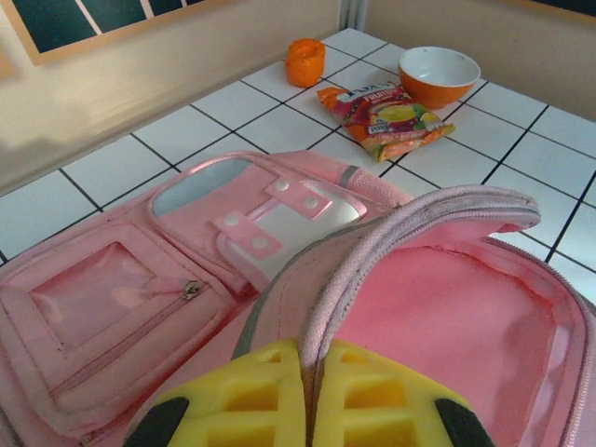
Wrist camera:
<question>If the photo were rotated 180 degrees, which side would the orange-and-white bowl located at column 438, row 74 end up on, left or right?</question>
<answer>left</answer>
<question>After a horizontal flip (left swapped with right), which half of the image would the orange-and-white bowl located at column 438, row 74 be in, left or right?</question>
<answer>left</answer>
